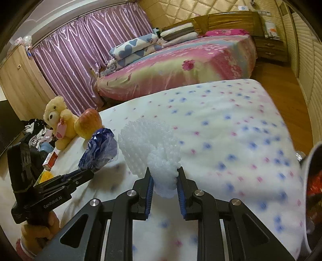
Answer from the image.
Which would the camera see as farther away: point column 242, row 67 or point column 191, row 116? -> point column 242, row 67
Which would the camera see as farther away: point column 107, row 42 or point column 216, row 173? -> point column 107, row 42
Which would the camera see as farther away: point column 67, row 88 or point column 176, row 127? -> point column 67, row 88
Give me the range from the camera to point column 73, row 144. Give it in meters. Number only. -> 0.388
Please compute the straight-line distance between point column 107, row 42 and point column 242, row 67. Give it in meters. Number only. -> 2.548
From point column 216, row 173, how far is point column 191, row 116 in meters? Number only. -> 0.119
Between point column 176, row 127 and point column 67, row 88, what's the distance in meters? Number only. -> 2.508
